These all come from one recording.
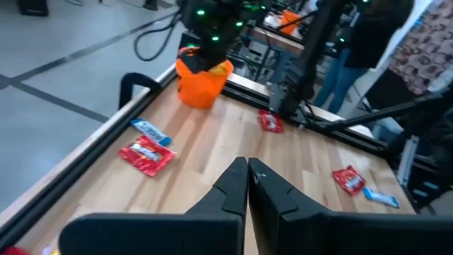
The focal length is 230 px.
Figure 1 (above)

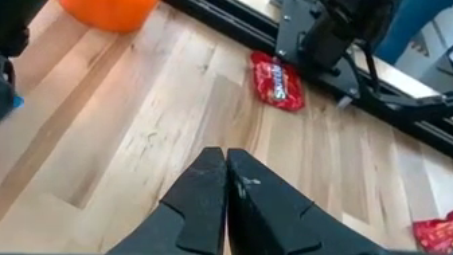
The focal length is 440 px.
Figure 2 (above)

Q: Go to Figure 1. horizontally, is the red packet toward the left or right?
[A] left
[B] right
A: A
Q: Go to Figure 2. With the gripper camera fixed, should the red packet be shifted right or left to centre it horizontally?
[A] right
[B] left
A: B
